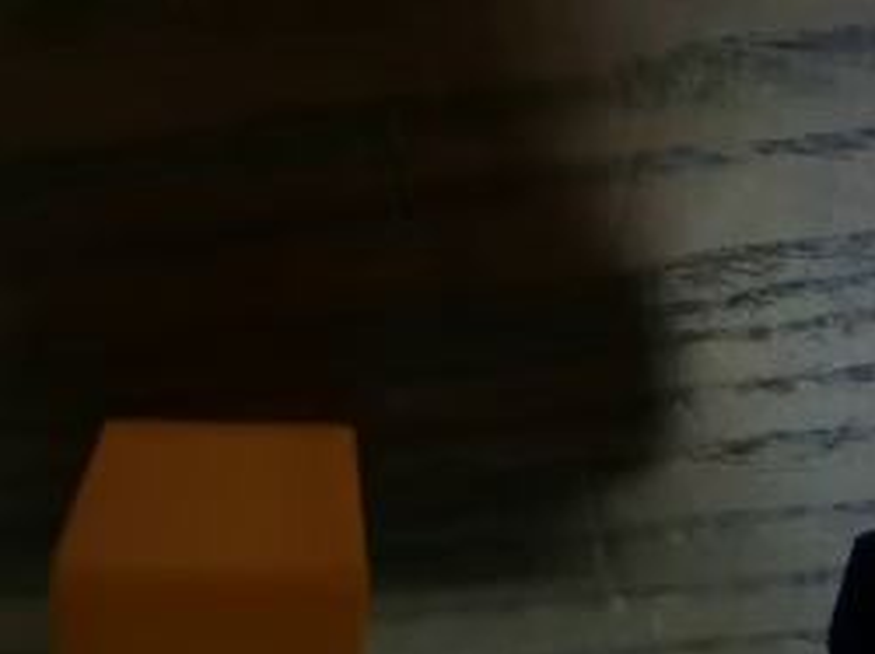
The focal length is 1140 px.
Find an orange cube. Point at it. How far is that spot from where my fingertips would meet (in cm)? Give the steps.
Where the fingertips would meet: at (363, 600), depth ~ 9.6 cm
Orange cube: at (215, 603), depth ~ 8.3 cm
Ahead = object depth - fingertip depth = 8.3 - 9.6 = -1.3 cm
Right of the fingertips ~ -1.1 cm
Down from the fingertips ~ -0.5 cm
Distance = sqrt(ahead**2 + right**2 + down**2) = sqrt((-1.3)**2 + (-1.1)**2 + (-0.5)**2) = 1.8 cm
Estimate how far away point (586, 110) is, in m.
0.110
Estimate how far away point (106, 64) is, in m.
0.107
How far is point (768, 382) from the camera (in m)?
0.118
